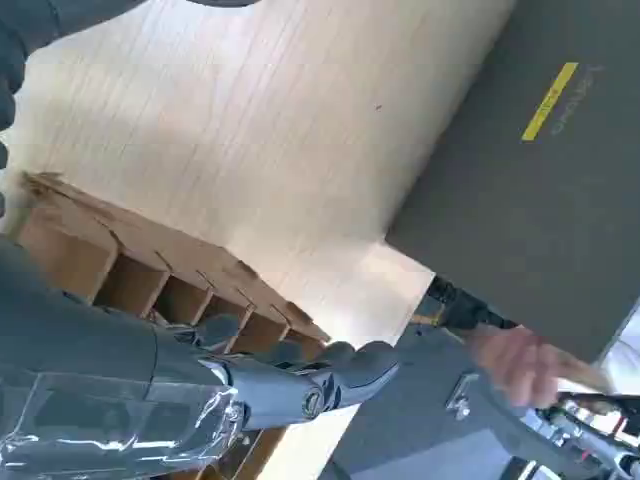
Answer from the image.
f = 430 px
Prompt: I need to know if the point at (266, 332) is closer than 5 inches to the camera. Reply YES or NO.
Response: NO

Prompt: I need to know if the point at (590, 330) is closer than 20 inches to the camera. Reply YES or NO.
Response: YES

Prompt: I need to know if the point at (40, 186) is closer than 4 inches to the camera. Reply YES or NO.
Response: NO

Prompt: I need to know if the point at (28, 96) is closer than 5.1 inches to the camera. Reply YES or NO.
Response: NO

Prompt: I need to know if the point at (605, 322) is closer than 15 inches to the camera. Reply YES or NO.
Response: YES

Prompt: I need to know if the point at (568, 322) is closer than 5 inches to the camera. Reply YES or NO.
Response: NO

